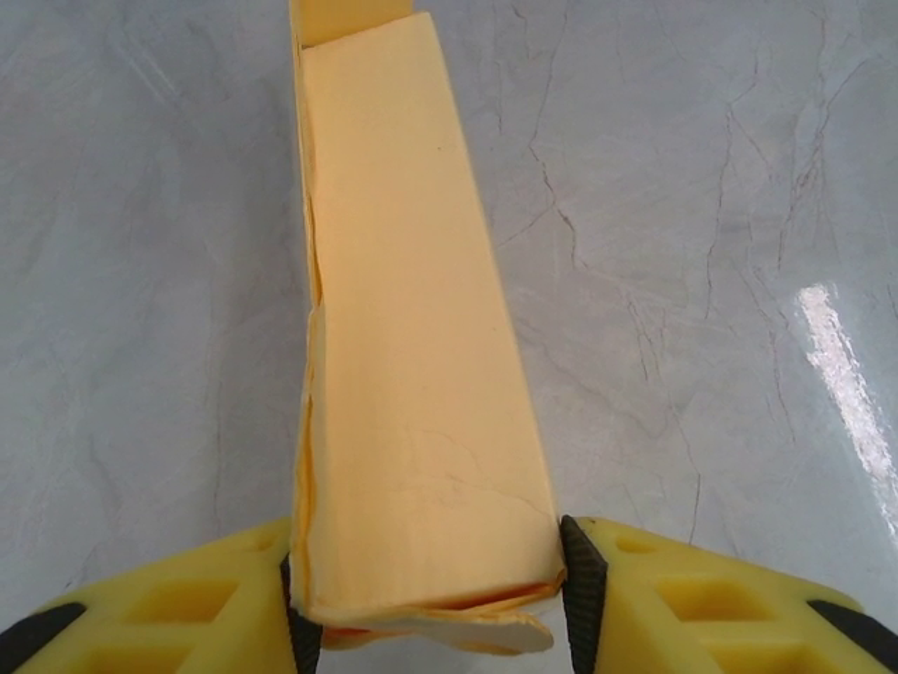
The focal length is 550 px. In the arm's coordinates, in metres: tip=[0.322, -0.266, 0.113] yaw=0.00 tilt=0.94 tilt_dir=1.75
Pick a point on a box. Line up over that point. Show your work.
Box: pixel (406, 351)
Where the gripper would land: (445, 547)
Offset right in the picture ~ -0.006 m
Offset up in the picture ~ 0.035 m
Picture right, in the arm's axes = (cos(yaw), sin(yaw)) = (cos(0.00), sin(0.00)) = (1.000, 0.000)
Picture up, in the arm's axes = (-sin(yaw), cos(yaw)) = (0.000, 1.000)
Move = offset right * picture right + offset up * picture up = -0.006 * (1.000, 0.000) + 0.035 * (0.000, 1.000) = (-0.006, 0.035) m
Goal = tip + move = (0.322, -0.266) + (-0.006, 0.035) = (0.316, -0.231) m
Length of the move = sqrt((-0.006)**2 + 0.035**2) = 0.036 m
Already lined up (within 0.02 m)? 0.036 >= 0.02, so no
